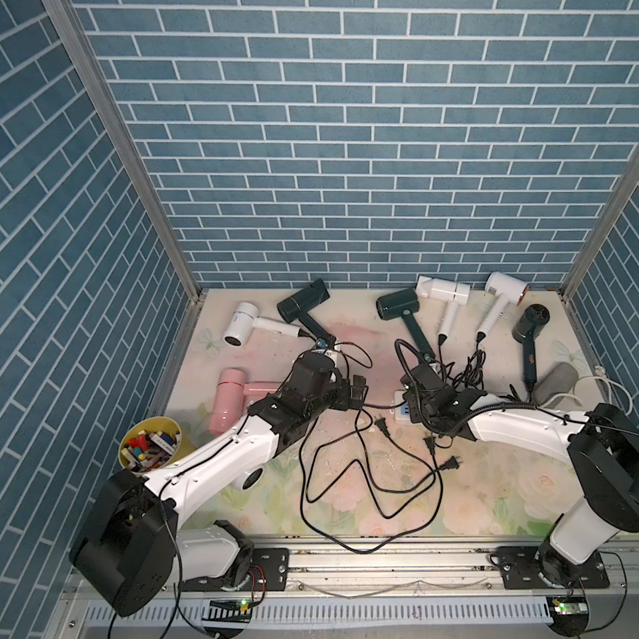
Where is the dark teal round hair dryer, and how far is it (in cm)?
(534, 316), 102.7 cm
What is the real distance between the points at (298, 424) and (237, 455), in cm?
11.5
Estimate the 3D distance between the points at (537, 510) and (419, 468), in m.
0.26
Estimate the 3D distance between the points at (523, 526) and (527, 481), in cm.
9.7
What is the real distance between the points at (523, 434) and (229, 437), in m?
0.41
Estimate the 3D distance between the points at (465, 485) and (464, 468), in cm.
3.8
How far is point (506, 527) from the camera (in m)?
0.81
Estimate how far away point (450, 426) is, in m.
0.65
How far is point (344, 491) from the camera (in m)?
0.85
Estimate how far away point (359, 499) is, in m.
0.84
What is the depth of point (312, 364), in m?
0.64
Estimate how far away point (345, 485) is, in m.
0.86
